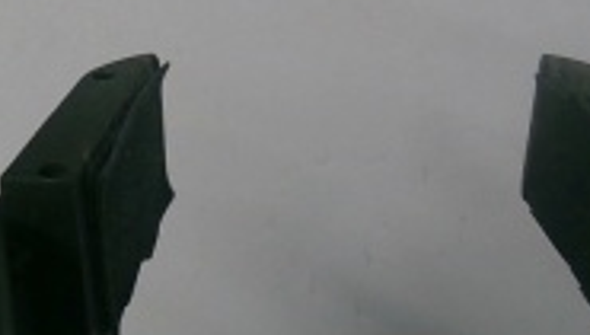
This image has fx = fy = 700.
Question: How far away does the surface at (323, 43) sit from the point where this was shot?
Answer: 180 mm.

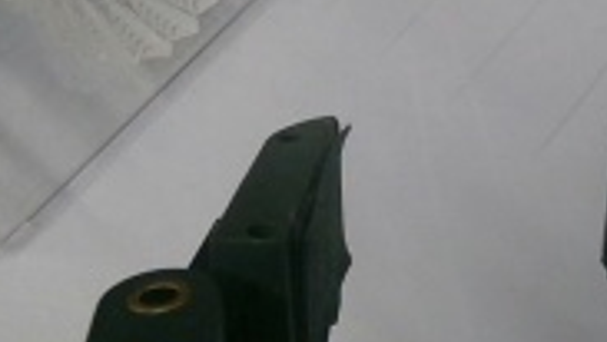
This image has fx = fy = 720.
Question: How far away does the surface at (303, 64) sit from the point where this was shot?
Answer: 231 mm.

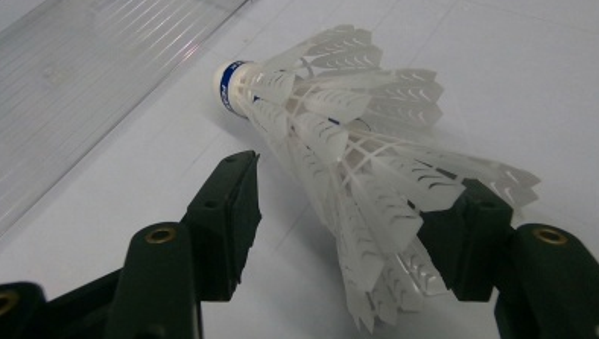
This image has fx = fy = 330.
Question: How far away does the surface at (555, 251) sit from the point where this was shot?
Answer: 62 mm.

